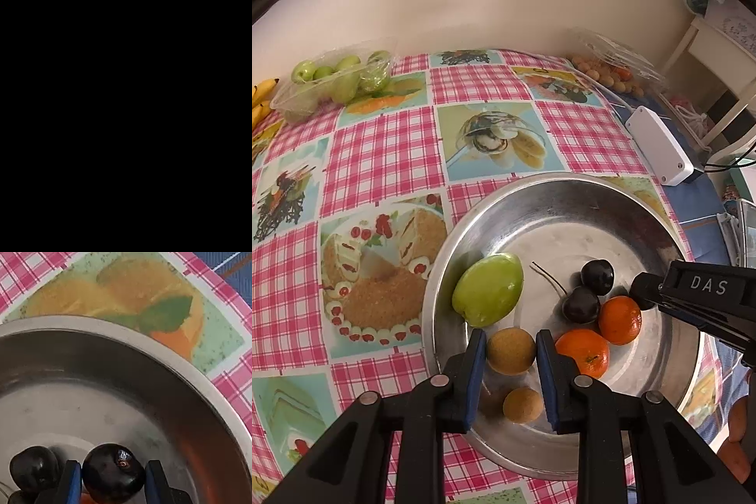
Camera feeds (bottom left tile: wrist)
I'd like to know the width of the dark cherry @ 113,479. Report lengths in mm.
Probably around 27 millimetres.
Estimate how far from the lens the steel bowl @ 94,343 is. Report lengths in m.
Close to 0.132 metres.
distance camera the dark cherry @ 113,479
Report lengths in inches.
Looks like 4.5 inches.
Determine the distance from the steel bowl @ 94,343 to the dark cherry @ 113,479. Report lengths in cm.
Somewhere around 6.5 centimetres.
